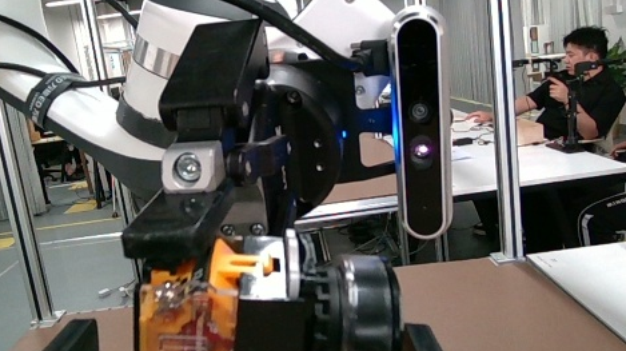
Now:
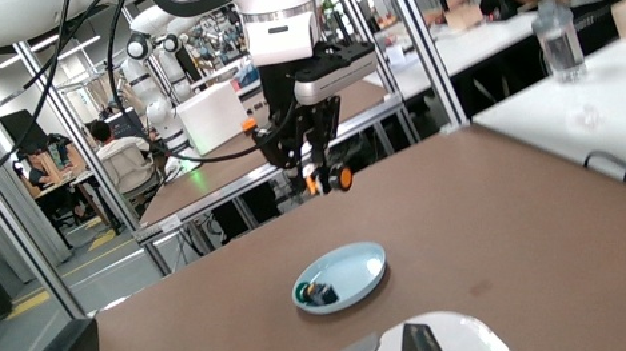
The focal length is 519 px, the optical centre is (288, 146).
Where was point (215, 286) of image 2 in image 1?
hidden
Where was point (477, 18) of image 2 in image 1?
[538, 137]
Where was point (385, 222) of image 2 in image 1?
hidden
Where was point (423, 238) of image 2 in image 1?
out of view
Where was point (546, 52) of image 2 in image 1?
out of view
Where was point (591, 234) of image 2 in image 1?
out of view
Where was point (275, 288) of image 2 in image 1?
out of view
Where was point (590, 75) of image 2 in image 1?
out of view
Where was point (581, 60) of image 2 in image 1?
out of view
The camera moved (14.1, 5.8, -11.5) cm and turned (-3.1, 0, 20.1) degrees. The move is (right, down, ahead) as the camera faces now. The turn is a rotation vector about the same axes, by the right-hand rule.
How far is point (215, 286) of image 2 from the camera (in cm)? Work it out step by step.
In image 1: hidden, so can't triangulate
Estimated depth ≈ 120.7 cm
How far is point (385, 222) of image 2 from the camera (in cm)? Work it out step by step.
In image 1: hidden, so can't triangulate
Estimated depth ≈ 108.4 cm
